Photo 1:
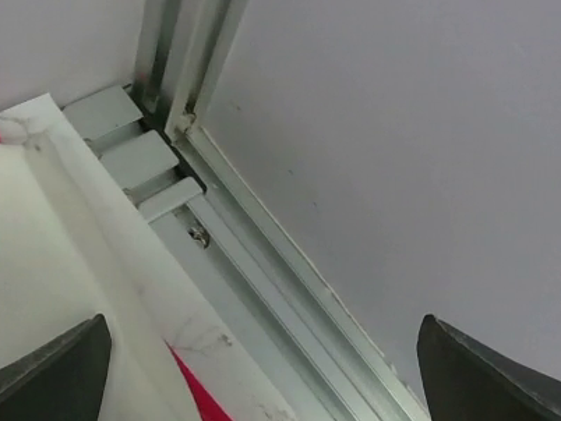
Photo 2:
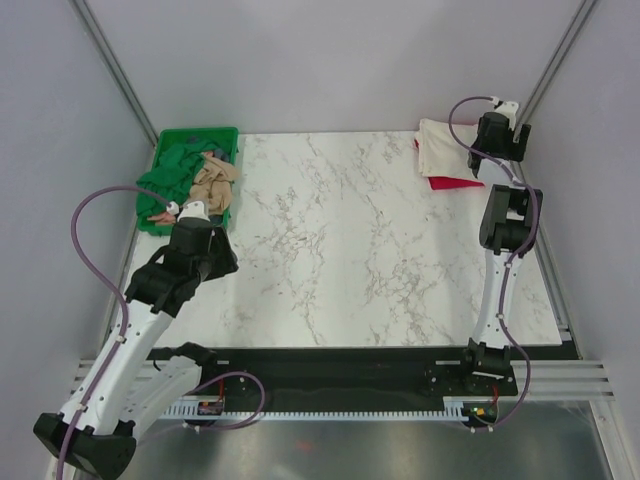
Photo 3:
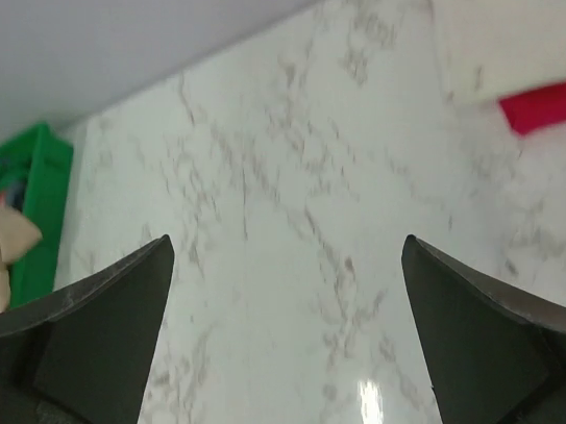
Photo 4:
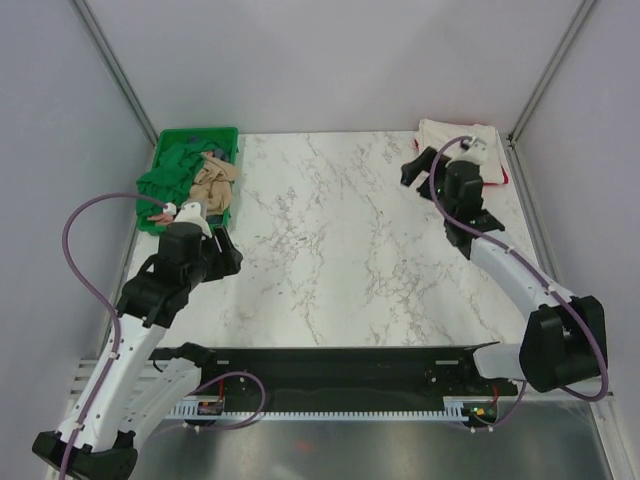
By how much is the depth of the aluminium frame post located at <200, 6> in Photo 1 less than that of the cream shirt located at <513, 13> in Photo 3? 9 cm
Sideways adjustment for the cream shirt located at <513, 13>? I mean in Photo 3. 17 cm to the right
